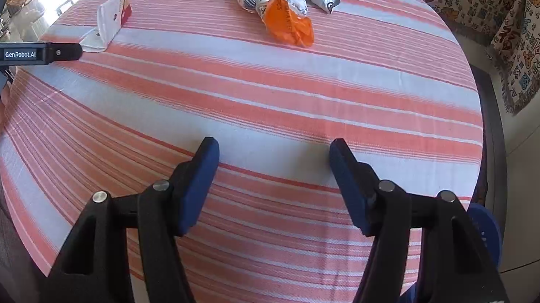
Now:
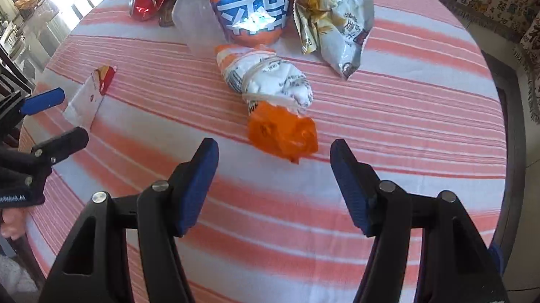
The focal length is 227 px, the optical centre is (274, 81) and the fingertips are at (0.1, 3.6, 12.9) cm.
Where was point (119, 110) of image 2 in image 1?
[136, 34]
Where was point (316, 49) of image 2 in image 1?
out of view
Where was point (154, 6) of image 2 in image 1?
out of view
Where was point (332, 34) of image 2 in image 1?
out of view
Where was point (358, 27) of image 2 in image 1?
out of view
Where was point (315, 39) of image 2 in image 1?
out of view
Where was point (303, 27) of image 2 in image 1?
out of view
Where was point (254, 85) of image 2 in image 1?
out of view
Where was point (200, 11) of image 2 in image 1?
out of view
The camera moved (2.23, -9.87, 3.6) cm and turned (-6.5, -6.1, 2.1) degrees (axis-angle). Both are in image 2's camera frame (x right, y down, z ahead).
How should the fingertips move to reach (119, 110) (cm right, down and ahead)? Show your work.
Same point in image 1: (136, 34)
Lens distortion: too large to triangulate
Estimated depth ~ 18.2 cm
Right of the camera ~ -15.2 cm
Down from the camera ~ 2.8 cm
Offset = (right, down, depth) - fingertips = (-15.2, 2.8, 18.2) - (0.1, 3.6, 12.9) = (-15.3, -0.8, 5.3) cm
If I closed now, would that point be between the fingertips? no
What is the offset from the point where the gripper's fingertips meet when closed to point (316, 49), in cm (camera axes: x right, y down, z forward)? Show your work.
Same point in image 1: out of view, so can't triangulate
Estimated depth ~ 19.0 cm
Right of the camera = (x - centre x) * depth / focal length = (316 - 274) * 19.0 / 227 = 3.5 cm
Down from the camera = (y - centre y) * depth / focal length = (49 - 81) * 19.0 / 227 = -2.7 cm
Offset = (right, down, depth) - fingertips = (3.5, -2.7, 19.0) - (0.1, 3.6, 12.9) = (3.4, -6.3, 6.1) cm
If I closed now, would that point be between the fingertips? no
